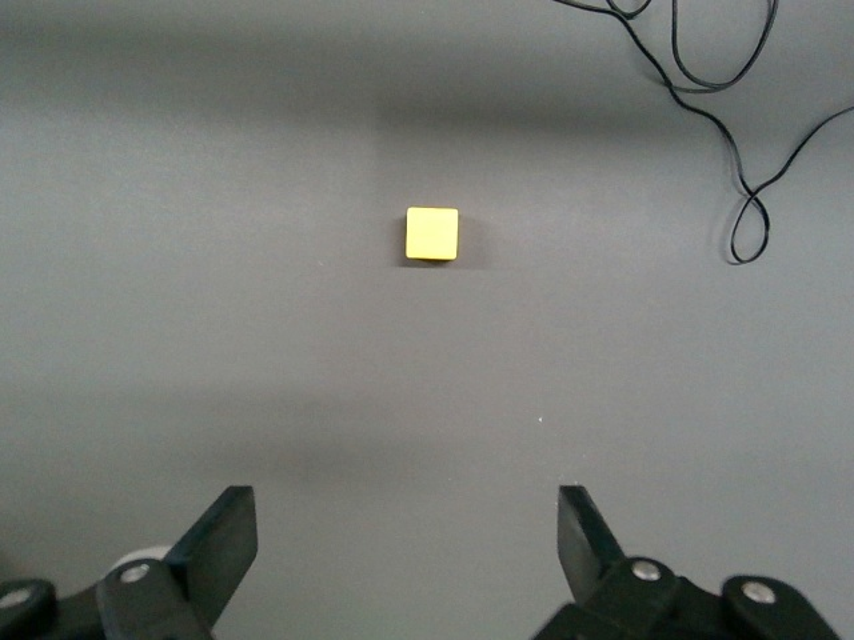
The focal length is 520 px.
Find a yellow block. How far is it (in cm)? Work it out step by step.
Pixel: (431, 227)
Endpoints: (407, 232), (457, 235)
Span in the image = √((457 − 407)² + (235 − 232)²) = 50 px
Actual span ≈ 4.9 cm
Distance from the camera = focal length × actual span / span in the image = 520 × 4.9 / 50 = 51.0 cm
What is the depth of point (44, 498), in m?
0.613
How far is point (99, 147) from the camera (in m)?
0.561
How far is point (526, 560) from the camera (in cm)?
60.8
